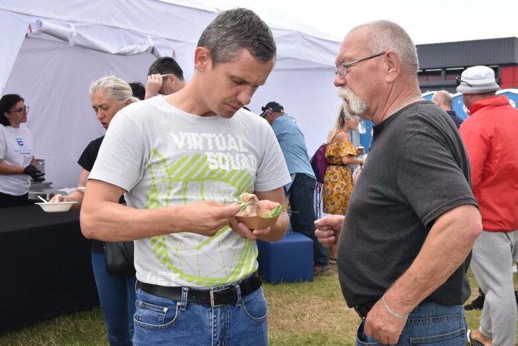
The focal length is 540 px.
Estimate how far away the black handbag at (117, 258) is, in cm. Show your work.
Opposite edges: (119, 242), (119, 275)
Physical size ≈ 15.3 cm
Apparent size = 275 − 242 = 33 px
Depth = focal length × physical size ÷ apparent size = 540 × 15.3 ÷ 33 = 250.4 cm
